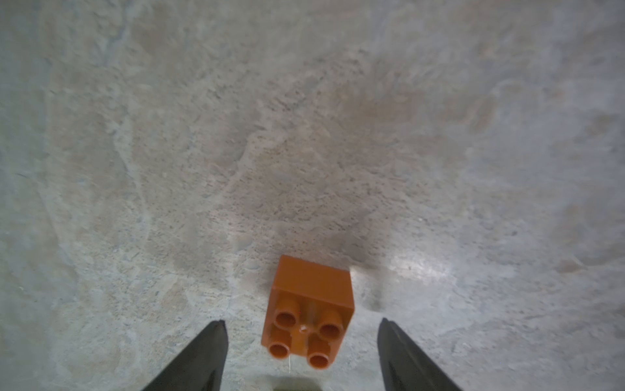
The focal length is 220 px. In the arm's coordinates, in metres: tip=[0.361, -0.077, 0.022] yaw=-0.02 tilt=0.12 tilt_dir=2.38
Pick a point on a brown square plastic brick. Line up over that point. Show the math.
Brown square plastic brick: at (312, 295)
Spot straight below the gripper: (303, 329)
Gap right in the picture ≈ 0.004 m
Gap up in the picture ≈ 0.025 m
Picture right, in the arm's axes = (cos(yaw), sin(yaw)) = (cos(-0.02), sin(-0.02)) = (1.000, -0.020)
Picture up, in the arm's axes = (-sin(yaw), cos(yaw)) = (0.020, 1.000)
Move = gap right × picture right + gap up × picture up = 0.004 × (1.000, -0.020) + 0.025 × (0.020, 1.000) = (0.005, 0.025) m
Target = tip + move = (0.361, -0.077) + (0.005, 0.025) = (0.366, -0.052) m
Distance to move = √(0.005² + 0.025²) = 0.025 m
Lined up before moving (within 0.02 m)? 0.025 ≥ 0.02, so no
